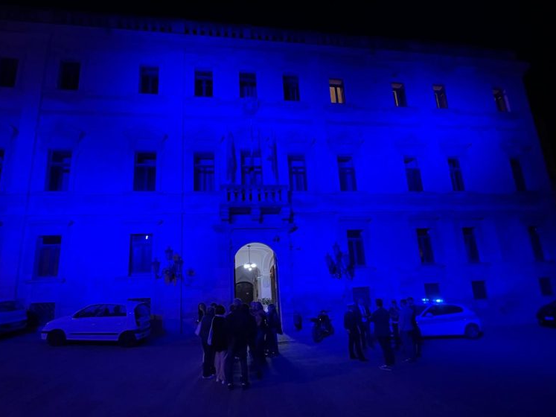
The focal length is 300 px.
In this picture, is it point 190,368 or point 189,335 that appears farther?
point 189,335

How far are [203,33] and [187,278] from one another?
43.8 ft

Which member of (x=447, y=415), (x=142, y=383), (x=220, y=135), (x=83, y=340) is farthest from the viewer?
(x=220, y=135)

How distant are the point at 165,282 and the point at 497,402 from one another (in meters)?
12.0

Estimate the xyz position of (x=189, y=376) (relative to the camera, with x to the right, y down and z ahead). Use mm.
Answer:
(-2261, 4262, 7478)

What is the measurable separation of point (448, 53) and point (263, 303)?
1992 centimetres

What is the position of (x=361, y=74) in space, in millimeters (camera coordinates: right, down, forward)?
(4944, -8031, 18102)

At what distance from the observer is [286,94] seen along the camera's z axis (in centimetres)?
1742

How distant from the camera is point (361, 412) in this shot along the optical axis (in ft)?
17.8

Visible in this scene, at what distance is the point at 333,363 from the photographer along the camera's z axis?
8.86m

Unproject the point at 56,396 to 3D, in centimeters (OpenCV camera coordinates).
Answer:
(-459, 390, 598)

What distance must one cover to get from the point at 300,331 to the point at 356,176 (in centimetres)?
854

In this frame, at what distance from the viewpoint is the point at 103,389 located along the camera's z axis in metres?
6.46

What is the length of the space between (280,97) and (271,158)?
3760mm

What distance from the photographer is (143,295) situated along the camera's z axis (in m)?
13.3

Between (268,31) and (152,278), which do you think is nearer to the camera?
(152,278)

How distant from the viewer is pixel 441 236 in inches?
649

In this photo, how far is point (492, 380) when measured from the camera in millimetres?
7224

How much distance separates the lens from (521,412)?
549 centimetres

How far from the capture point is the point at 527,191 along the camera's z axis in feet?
59.9

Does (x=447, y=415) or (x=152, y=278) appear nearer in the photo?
(x=447, y=415)

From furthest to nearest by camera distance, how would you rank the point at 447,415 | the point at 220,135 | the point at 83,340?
the point at 220,135
the point at 83,340
the point at 447,415

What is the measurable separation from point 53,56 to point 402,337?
20345 mm
